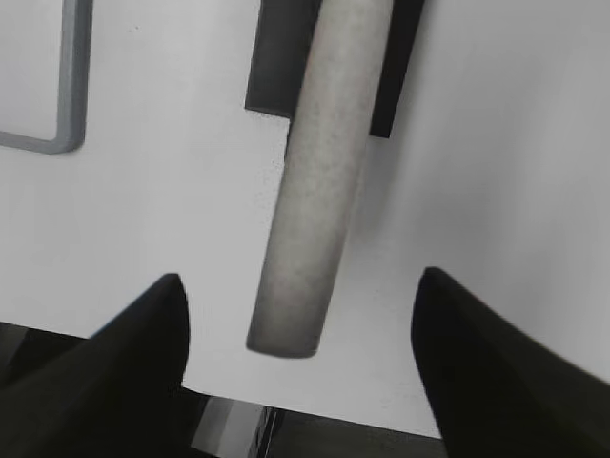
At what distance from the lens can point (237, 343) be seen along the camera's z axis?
29.6 centimetres

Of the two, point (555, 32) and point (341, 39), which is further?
point (555, 32)

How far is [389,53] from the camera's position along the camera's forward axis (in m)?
0.24

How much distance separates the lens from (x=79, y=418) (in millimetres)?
64

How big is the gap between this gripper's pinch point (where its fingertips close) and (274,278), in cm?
1.3

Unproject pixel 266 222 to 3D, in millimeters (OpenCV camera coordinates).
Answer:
(-23, 7, 270)

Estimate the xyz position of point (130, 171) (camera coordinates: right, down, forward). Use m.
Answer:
(-0.099, -0.022, 0.262)

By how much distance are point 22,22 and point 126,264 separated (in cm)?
13.8

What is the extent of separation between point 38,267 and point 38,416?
0.25 m

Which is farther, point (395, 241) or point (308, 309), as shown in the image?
point (395, 241)

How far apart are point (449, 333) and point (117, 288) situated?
238 mm

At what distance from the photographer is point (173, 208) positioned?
0.27 meters

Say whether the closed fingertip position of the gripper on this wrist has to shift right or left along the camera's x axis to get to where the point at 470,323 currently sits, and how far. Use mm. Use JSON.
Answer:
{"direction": "right", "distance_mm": 32}

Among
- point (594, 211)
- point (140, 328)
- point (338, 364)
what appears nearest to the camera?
point (140, 328)

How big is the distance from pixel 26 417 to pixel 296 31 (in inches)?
8.24

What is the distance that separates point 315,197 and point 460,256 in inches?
7.43

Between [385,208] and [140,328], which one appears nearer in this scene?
[140,328]

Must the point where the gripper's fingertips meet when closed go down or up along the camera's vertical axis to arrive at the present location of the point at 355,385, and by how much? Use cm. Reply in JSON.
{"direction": "down", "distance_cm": 8.8}

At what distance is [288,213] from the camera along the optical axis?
112 millimetres

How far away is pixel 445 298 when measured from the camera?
0.330 feet

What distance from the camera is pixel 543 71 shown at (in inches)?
9.53

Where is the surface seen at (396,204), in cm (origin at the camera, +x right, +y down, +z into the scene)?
(5.1, -0.4, 26.5)

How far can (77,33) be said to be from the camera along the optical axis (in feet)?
0.79

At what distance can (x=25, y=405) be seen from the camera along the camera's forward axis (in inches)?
2.60

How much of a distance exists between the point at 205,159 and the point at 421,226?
5.05 inches

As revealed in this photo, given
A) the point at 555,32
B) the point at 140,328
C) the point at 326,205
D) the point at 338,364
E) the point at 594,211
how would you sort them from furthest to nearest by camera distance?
the point at 338,364 > the point at 594,211 > the point at 555,32 > the point at 326,205 > the point at 140,328

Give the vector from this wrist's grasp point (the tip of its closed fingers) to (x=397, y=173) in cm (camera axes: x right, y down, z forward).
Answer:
(5.2, -4.7, 13.9)
